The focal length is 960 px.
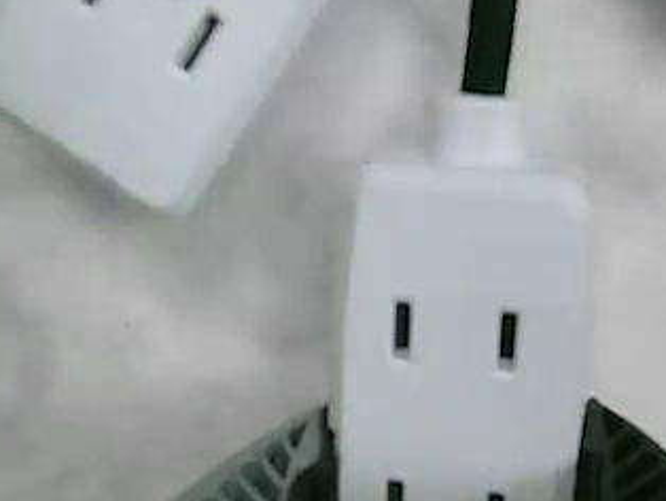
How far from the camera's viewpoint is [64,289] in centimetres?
12.1

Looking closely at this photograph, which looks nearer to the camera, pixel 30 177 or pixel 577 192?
pixel 577 192

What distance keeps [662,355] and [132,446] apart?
0.223ft

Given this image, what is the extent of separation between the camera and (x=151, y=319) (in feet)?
0.40

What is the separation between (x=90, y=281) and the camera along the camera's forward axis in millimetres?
120

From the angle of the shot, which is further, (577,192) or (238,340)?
(238,340)

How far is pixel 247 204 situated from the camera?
115 millimetres

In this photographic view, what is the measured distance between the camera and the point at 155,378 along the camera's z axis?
0.405ft

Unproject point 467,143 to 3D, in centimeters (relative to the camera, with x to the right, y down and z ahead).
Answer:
(1.4, -1.1, 10.2)

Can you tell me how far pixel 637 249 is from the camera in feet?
0.35

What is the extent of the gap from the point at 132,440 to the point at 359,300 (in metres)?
0.04

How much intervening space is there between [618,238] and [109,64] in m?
0.06

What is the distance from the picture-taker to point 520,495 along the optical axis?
0.354 feet

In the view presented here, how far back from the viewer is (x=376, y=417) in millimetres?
109

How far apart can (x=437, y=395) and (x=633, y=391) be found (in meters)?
0.03

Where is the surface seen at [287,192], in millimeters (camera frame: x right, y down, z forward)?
(-5, -7, 114)

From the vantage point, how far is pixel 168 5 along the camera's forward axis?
0.343 ft

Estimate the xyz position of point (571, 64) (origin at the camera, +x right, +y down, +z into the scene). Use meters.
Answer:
(0.026, -0.020, 0.104)

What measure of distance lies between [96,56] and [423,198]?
0.04 metres

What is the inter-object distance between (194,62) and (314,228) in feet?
0.08
